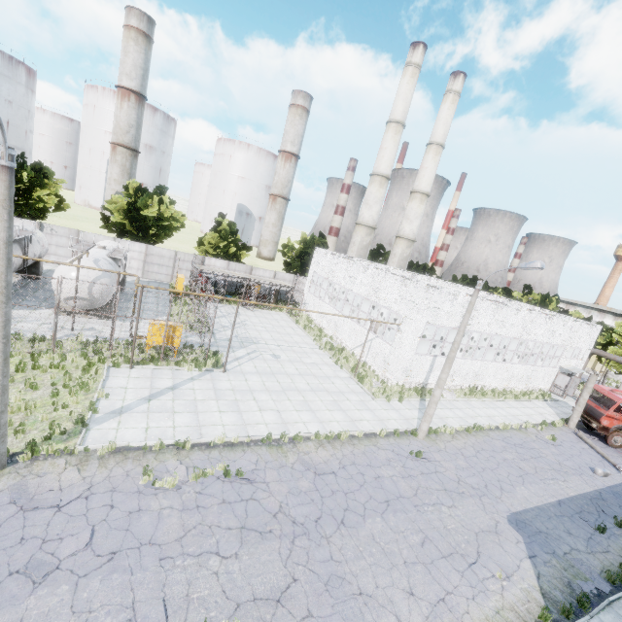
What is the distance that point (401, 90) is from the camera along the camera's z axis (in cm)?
3666

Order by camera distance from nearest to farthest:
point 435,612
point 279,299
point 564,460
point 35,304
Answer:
1. point 435,612
2. point 564,460
3. point 35,304
4. point 279,299

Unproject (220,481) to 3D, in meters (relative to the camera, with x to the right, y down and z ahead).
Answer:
(-3.17, 5.95, 10.85)

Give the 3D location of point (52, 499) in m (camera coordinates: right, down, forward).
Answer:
(-7.27, 5.30, 8.77)

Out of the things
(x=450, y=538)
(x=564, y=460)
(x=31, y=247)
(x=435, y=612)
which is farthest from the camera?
(x=31, y=247)

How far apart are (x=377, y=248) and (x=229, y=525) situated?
43.4 meters

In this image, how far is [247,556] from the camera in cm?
867

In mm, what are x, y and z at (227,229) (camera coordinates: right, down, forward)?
(-10228, -9989, 38281)

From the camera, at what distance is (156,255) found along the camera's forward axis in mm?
33625

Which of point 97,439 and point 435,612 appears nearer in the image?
point 435,612

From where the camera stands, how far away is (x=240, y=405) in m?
15.6

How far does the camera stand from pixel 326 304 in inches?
1297

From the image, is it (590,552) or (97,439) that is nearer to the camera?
(97,439)

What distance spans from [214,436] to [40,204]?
31.0 meters

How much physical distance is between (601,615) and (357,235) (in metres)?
36.2

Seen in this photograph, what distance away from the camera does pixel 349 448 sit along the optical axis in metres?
14.6

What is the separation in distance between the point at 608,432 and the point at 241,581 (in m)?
27.6

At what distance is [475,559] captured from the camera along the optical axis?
34.6 feet

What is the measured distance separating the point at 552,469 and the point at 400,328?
11.6 meters

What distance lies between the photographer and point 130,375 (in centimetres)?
1561

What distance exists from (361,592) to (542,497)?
459 inches

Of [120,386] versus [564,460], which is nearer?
[120,386]

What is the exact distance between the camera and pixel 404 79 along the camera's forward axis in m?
36.4
